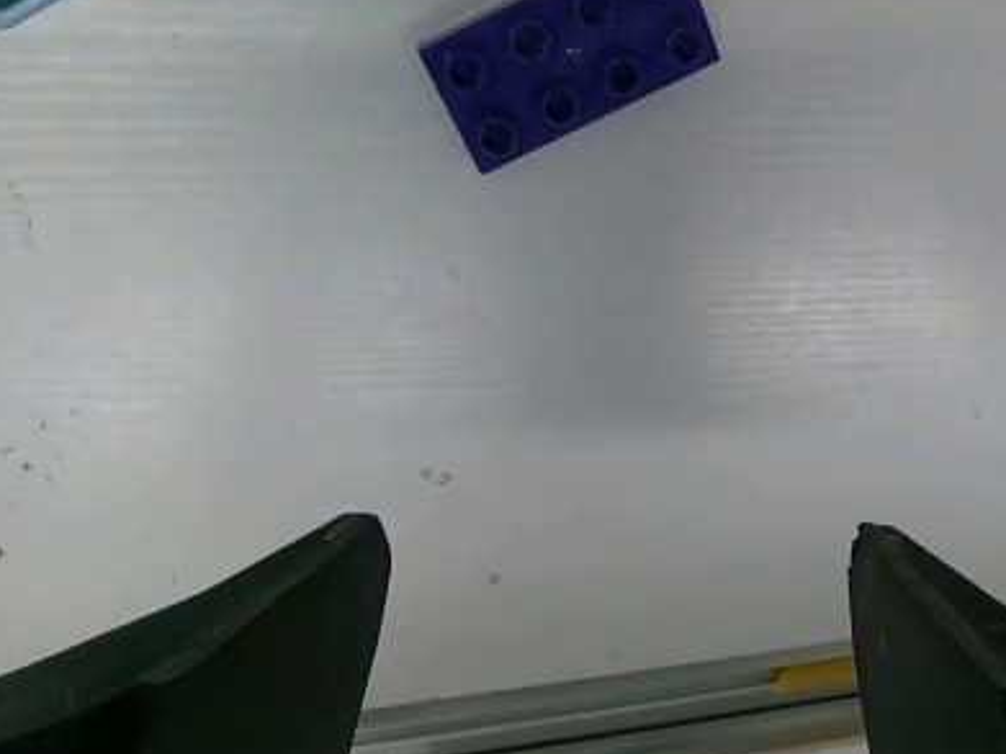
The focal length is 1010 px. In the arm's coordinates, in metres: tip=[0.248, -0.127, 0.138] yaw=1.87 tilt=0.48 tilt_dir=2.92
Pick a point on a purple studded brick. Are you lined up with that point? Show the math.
Purple studded brick: at (572, 52)
Going straight down, the gripper lands at: (502, 274)
Gap right in the image ≈ 0.017 m
Gap up in the image ≈ 0.055 m
Image right, in the arm's axes = (cos(yaw), sin(yaw)) = (cos(1.87), sin(1.87)) = (-0.295, 0.956)
Image up, in the arm's axes = (-sin(yaw), cos(yaw)) = (-0.956, -0.295)
Move = gap right · image right + gap up · image up = 0.017 · (-0.295, 0.956) + 0.055 · (-0.956, -0.295) = (-0.058, 0.000) m
New position = tip + move = (0.248, -0.127) + (-0.058, 0.000) = (0.190, -0.127) m
Distance to move = √((-0.058)² + 0.000²) = 0.058 m
Lined up (within 0.02 m)? 0.058 ≥ 0.02, so no
